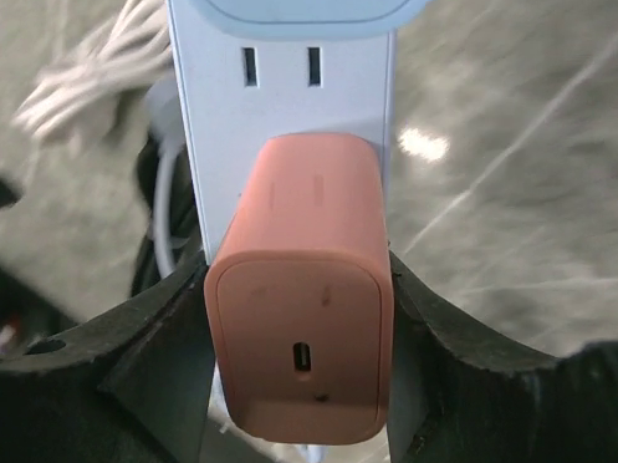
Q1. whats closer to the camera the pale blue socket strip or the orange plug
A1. The orange plug.

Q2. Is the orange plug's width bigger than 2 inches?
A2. No.

